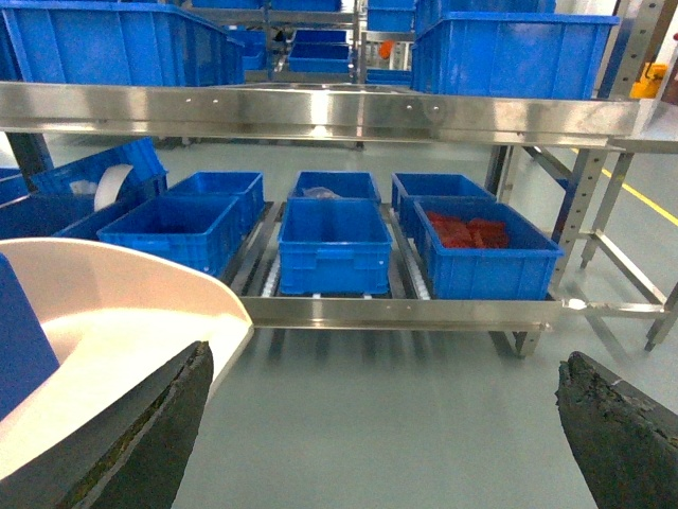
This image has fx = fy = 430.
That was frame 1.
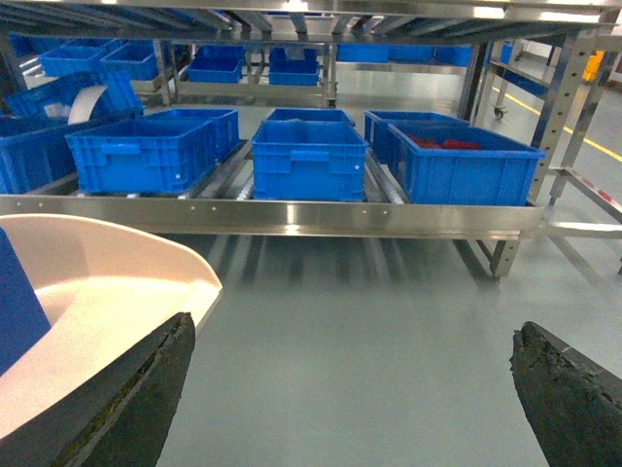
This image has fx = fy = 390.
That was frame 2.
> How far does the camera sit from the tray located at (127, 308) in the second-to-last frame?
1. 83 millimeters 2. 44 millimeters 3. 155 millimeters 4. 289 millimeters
4. 289 millimeters
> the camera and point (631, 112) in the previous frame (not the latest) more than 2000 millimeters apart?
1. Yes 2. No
2. No
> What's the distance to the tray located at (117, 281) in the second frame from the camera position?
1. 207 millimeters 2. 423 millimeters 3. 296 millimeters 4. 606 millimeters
3. 296 millimeters
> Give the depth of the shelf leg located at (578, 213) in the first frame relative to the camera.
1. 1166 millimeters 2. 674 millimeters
1. 1166 millimeters
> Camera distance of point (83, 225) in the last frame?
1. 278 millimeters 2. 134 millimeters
1. 278 millimeters
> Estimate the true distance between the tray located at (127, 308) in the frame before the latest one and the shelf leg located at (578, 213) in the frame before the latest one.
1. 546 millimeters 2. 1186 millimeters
2. 1186 millimeters
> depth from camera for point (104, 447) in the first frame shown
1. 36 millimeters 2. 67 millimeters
2. 67 millimeters
